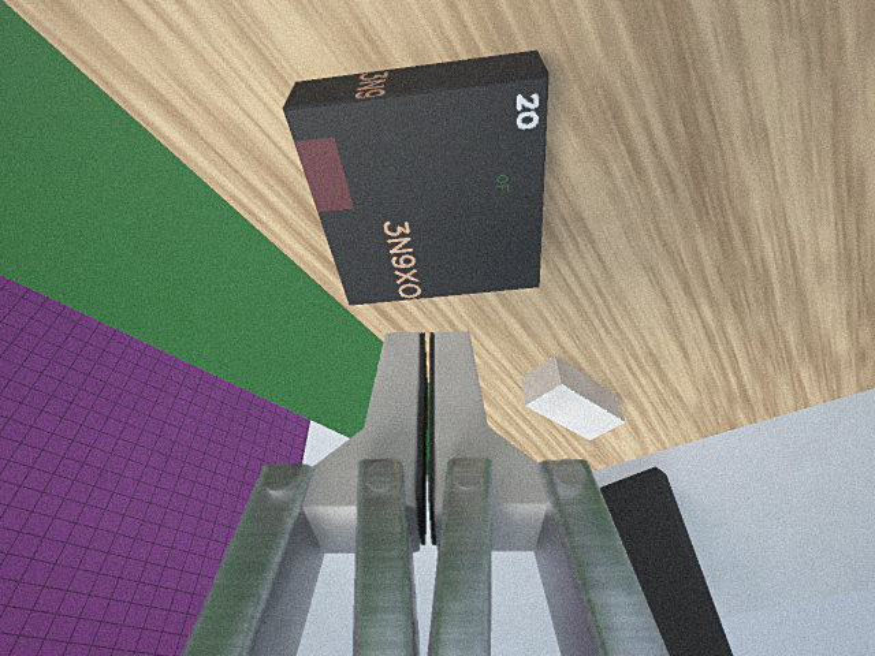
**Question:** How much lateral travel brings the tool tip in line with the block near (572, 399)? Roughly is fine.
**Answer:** Right 3 inches.

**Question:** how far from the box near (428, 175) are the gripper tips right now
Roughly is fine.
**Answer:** 3 inches.

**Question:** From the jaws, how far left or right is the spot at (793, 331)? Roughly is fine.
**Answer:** Right 7 inches.

